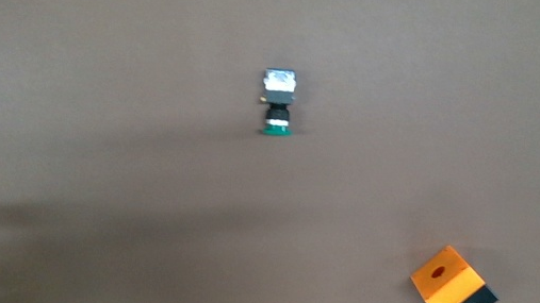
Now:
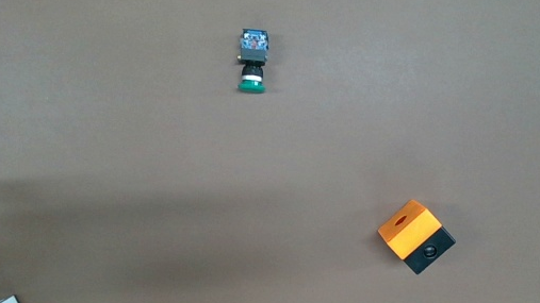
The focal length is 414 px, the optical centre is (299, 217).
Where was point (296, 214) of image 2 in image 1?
[324, 261]
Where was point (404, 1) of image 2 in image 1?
[448, 33]
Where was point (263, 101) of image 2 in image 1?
[289, 143]
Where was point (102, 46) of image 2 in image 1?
[108, 85]
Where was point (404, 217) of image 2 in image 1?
[441, 268]
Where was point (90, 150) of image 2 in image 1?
[99, 198]
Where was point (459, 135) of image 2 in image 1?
[502, 178]
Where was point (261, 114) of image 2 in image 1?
[286, 158]
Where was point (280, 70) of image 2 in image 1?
[307, 110]
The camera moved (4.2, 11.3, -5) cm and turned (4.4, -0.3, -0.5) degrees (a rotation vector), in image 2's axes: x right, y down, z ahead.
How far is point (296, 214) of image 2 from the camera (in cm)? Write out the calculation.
Same point in image 1: (324, 261)
Lens distortion: small
Without the rotation = (324, 261) rotated by (-4.4, 0.3, 0.5) degrees = (326, 294)
Parallax in y = 294 - 214 = 80 px
Pixels from centre = 294 - 217 = 77 px
Depth = (focal length * move down - pixels from centre * move ahead) / parallax = (414 * 11.3 - 77 * (-5)) / 80 = (4678.2 - (-385)) / 80 = 5063.2 / 80 = 63.3 cm
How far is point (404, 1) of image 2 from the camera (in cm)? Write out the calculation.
Same point in image 1: (448, 33)
Lens distortion: small
Without the rotation = (448, 33) rotated by (-4.4, 0.3, 0.5) degrees = (447, 71)
Parallax in y = 71 - 1 = 70 px
Pixels from centre = 71 - 217 = -146 px
Depth = (focal length * move down - pixels from centre * move ahead) / parallax = (414 * 11.3 - (-146) * (-5)) / 70 = (4678.2 - 730) / 70 = 3948.2 / 70 = 56.4 cm
